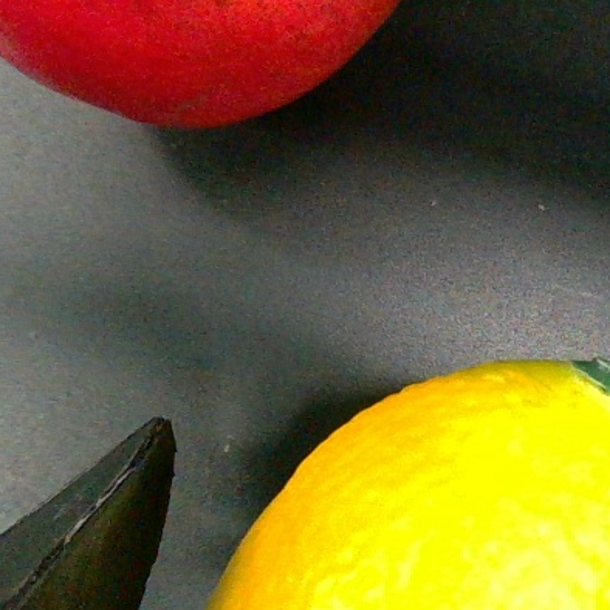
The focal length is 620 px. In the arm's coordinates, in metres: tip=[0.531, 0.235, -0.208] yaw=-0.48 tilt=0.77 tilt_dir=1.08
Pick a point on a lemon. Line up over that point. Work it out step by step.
Lemon: at (463, 531)
Going straight down, the gripper lands at: (418, 443)
Gap right in the image: about 0.001 m
Gap up in the image: about -0.011 m
Image right, in the arm's axes = (cos(yaw), sin(yaw)) = (cos(-0.48), sin(-0.48)) = (0.887, -0.462)
Image up, in the arm's axes = (-sin(yaw), cos(yaw)) = (0.462, 0.887)
Move = gap right * image right + gap up * image up = 0.001 * (0.887, -0.462) + (-0.011) * (0.462, 0.887) = (-0.004, -0.010) m
Goal = tip + move = (0.531, 0.235) + (-0.004, -0.010) = (0.527, 0.225) m
Distance to move = sqrt((-0.004)^2 + (-0.010)^2) = 0.011 m
Already lined up (within 0.02 m)? 0.011 < 0.02, so yes
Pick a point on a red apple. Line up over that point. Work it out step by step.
Red apple: at (171, 5)
Going straight down, the gripper lands at: (418, 443)
Gap right in the image: about -0.033 m
Gap up in the image: about 0.047 m
Image right, in the arm's axes = (cos(yaw), sin(yaw)) = (cos(-0.48), sin(-0.48)) = (0.887, -0.462)
Image up, in the arm's axes = (-sin(yaw), cos(yaw)) = (0.462, 0.887)
Move = gap right * image right + gap up * image up = -0.033 * (0.887, -0.462) + 0.047 * (0.462, 0.887) = (-0.008, 0.057) m
Goal = tip + move = (0.531, 0.235) + (-0.008, 0.057) = (0.523, 0.292) m
Distance to move = sqrt((-0.008)^2 + 0.057^2) = 0.058 m
Already lined up (within 0.02 m)? 0.058 >= 0.02, so no
